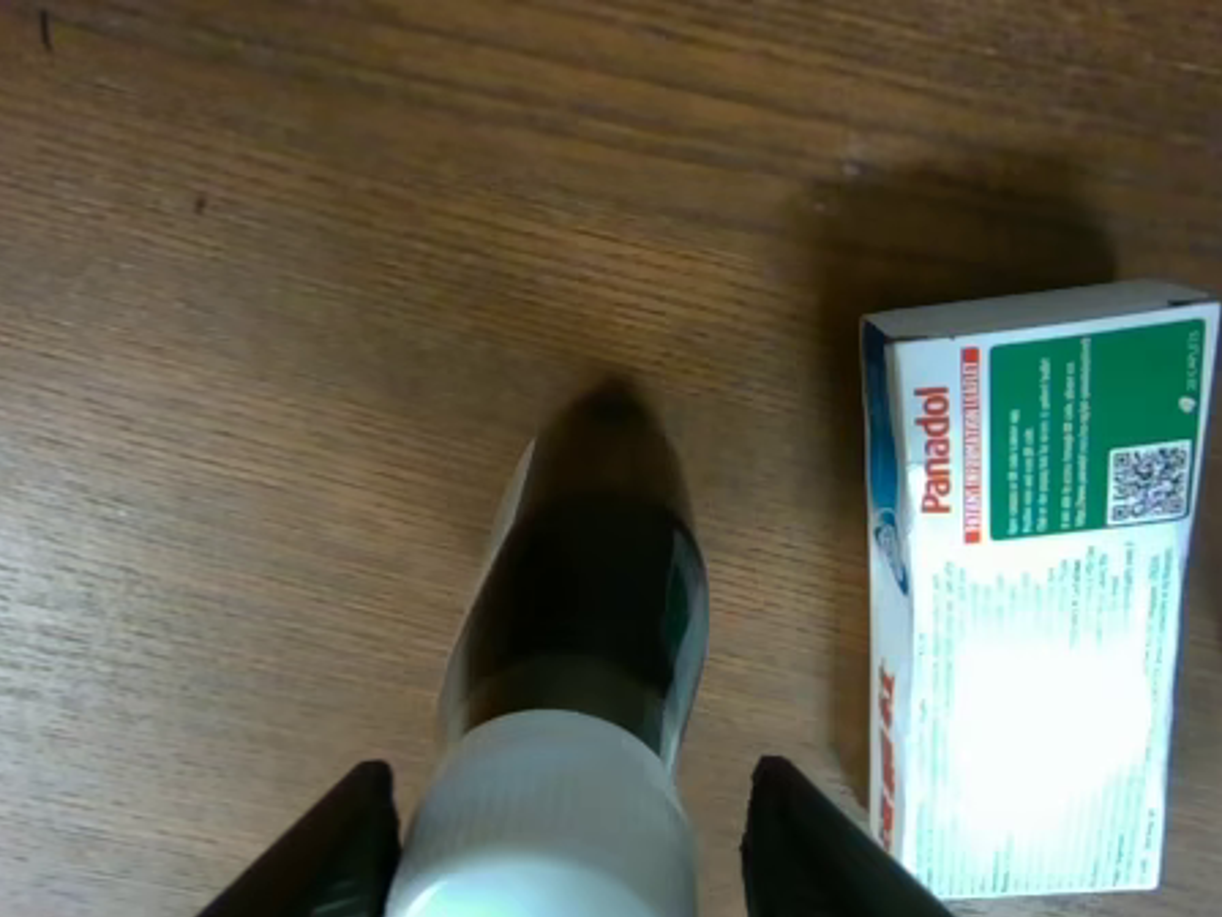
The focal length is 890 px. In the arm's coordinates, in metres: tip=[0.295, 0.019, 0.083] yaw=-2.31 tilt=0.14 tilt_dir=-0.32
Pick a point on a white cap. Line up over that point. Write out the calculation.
White cap: at (544, 874)
Where the gripper would land: (574, 807)
Error right in the image ≈ -0.001 m
Error up in the image ≈ 0.007 m (measured in the arm's xy plane; from this camera angle, the point appears below the landing spot)
Image right, in the arm's axes = (cos(yaw), sin(yaw)) = (cos(-2.31), sin(-2.31)) = (-0.674, -0.739)
Image up, in the arm's axes = (-sin(yaw), cos(yaw)) = (0.739, -0.674)
Move = error right × image right + error up × image up = -0.001 × (-0.674, -0.739) + 0.007 × (0.739, -0.674) = (0.006, -0.004) m
Goal = tip + move = (0.295, 0.019) + (0.006, -0.004) = (0.301, 0.015) m
Length of the move = √(0.006² + (-0.004)²) = 0.007 m
Lined up to begin with (within 0.02 m)? 0.007 < 0.02, so yes
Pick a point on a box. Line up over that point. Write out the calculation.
Box: at (1035, 394)
Where the gripper would land: (574, 807)
Error right in the image ≈ 0.070 m
Error up in the image ≈ 0.033 m
Image right, in the arm's axes = (cos(yaw), sin(yaw)) = (cos(-2.31), sin(-2.31)) = (-0.674, -0.739)
Image up, in the arm's axes = (-sin(yaw), cos(yaw)) = (0.739, -0.674)
Move = error right × image right + error up × image up = 0.070 × (-0.674, -0.739) + 0.033 × (0.739, -0.674) = (-0.023, -0.074) m
Goal = tip + move = (0.295, 0.019) + (-0.023, -0.074) = (0.272, -0.055) m
Length of the move = √((-0.023)² + (-0.074)²) = 0.077 m
Lined up to begin with (within 0.02 m)? 0.077 ≥ 0.02, so no
